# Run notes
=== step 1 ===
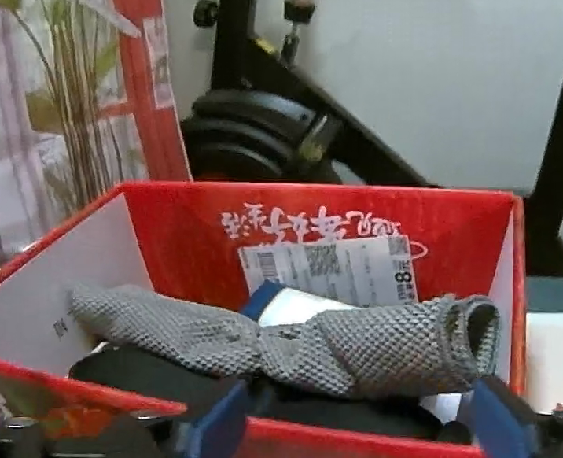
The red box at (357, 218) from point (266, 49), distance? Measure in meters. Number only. 0.65
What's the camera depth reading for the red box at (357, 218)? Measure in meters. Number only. 0.40
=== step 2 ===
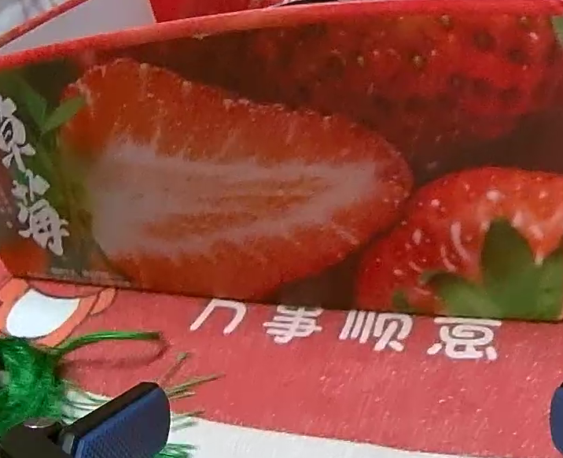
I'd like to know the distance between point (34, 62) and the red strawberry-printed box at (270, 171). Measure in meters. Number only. 0.11
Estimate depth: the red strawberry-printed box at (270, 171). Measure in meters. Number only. 0.22
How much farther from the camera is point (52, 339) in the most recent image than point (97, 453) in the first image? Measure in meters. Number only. 0.19
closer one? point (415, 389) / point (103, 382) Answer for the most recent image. point (415, 389)
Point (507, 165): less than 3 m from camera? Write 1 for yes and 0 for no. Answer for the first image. 1
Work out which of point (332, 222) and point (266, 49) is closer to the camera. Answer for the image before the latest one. point (332, 222)
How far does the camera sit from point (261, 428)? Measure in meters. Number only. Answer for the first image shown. 0.20
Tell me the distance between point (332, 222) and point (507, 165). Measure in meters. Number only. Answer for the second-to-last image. 0.87
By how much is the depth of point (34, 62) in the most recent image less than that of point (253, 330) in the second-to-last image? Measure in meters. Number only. 0.13
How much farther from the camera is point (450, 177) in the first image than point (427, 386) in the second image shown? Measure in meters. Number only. 1.00
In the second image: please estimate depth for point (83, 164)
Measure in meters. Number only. 0.25
